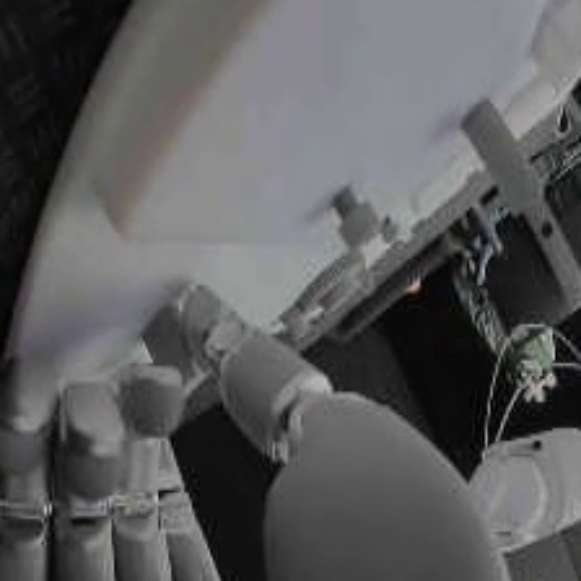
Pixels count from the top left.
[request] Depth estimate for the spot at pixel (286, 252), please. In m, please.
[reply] about 0.170 m
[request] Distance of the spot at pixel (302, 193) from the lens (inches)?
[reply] about 3.7 in
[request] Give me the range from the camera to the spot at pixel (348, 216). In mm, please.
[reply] about 107 mm
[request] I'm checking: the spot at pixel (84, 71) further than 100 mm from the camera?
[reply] no
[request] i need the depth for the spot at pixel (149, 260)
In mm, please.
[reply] about 89 mm
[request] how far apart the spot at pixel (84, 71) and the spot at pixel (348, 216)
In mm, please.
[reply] about 76 mm
